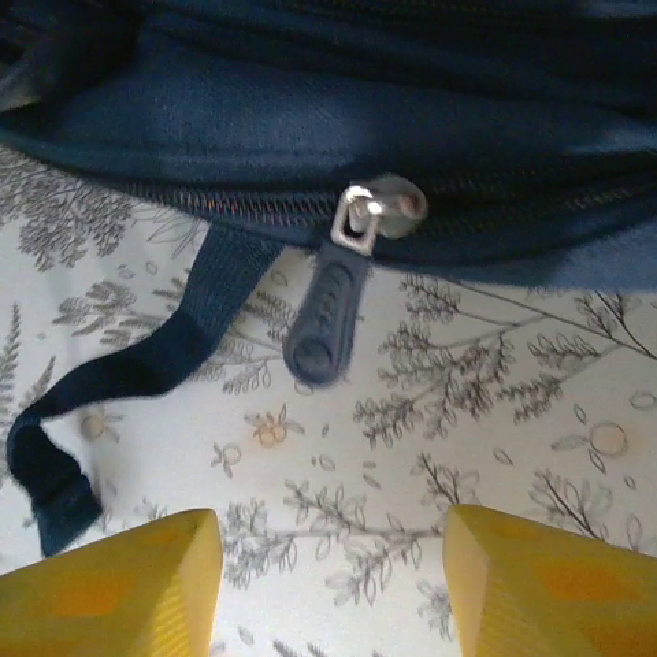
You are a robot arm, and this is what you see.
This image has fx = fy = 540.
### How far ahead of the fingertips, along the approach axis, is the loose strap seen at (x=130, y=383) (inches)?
3.0 inches

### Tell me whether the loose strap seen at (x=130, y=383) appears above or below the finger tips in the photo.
above

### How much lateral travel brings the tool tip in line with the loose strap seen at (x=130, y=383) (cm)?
6.3 centimetres left

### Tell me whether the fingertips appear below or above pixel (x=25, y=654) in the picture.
above

